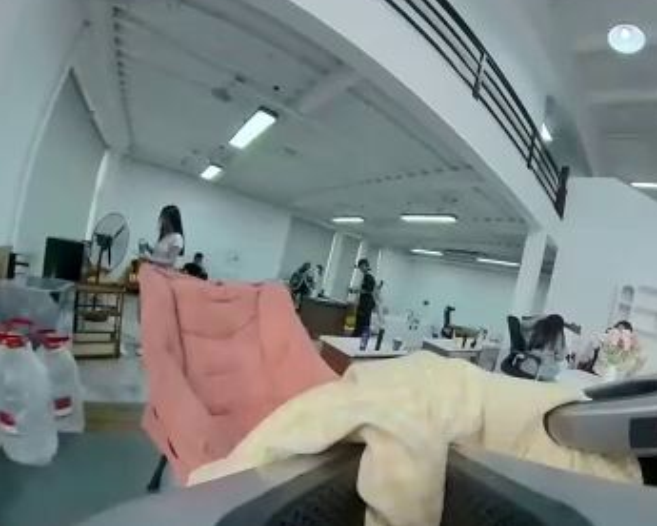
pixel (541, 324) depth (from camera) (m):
2.64
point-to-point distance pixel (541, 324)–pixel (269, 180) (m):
5.54
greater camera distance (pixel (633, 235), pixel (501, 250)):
pixel (501, 250)
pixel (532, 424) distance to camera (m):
0.13
